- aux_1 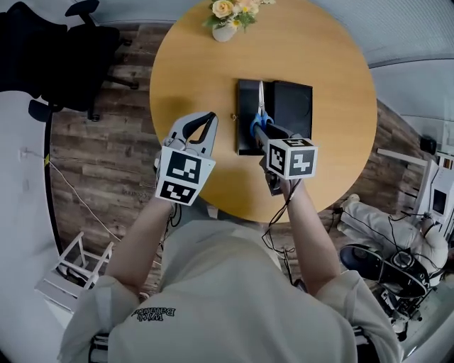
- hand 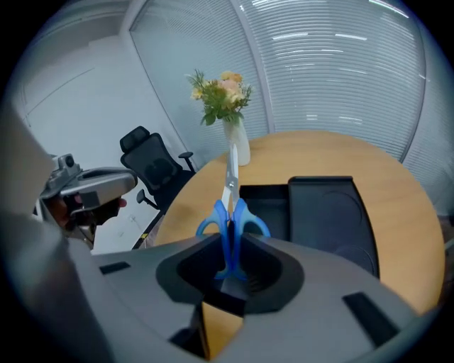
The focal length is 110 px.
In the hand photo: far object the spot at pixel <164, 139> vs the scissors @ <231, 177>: spot at pixel <164, 139>
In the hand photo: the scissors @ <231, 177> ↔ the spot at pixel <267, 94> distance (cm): 72.3
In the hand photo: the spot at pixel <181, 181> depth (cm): 108.3
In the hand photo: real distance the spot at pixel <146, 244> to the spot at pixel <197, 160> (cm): 137.6
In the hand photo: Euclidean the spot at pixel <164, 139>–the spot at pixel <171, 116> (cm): 33.2
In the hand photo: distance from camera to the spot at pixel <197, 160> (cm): 144.3
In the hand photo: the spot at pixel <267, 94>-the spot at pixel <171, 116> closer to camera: spot at pixel <267, 94>
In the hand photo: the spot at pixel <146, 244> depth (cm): 109.2
